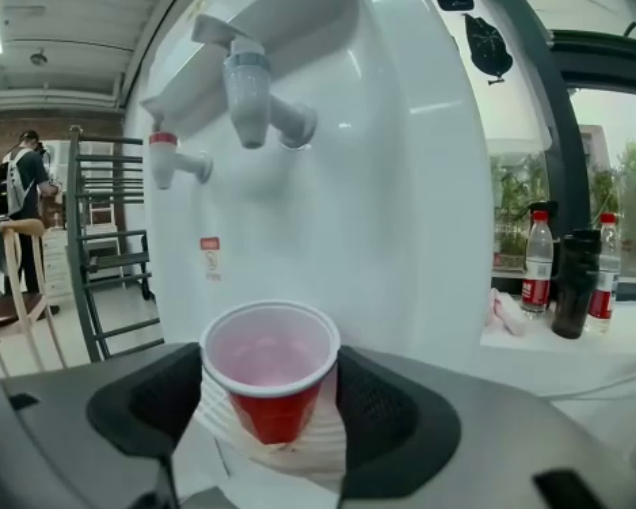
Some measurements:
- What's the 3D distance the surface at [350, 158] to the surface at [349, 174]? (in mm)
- 9 mm.
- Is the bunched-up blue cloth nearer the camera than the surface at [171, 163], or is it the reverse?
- Bunched-up blue cloth not visible.
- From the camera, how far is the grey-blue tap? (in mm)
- 73 mm.
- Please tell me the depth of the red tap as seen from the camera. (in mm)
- 126 mm.
